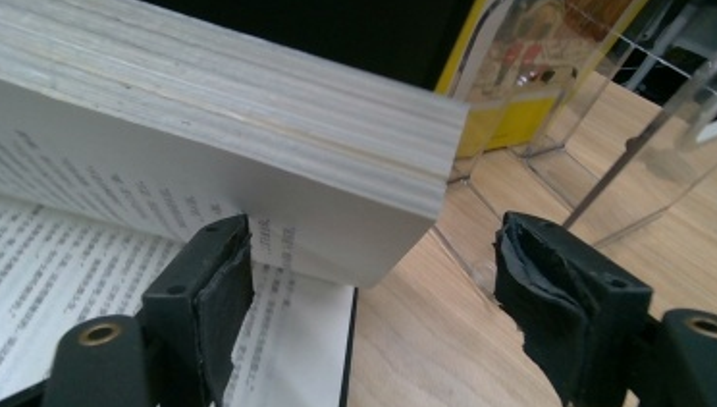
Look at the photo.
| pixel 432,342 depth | 19.7 cm. |
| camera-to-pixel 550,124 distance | 28.4 cm. |
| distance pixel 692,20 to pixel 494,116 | 176.4 cm. |
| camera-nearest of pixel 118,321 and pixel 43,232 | Pixel 118,321. |
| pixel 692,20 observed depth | 150.9 cm. |
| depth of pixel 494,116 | 24.3 cm. |
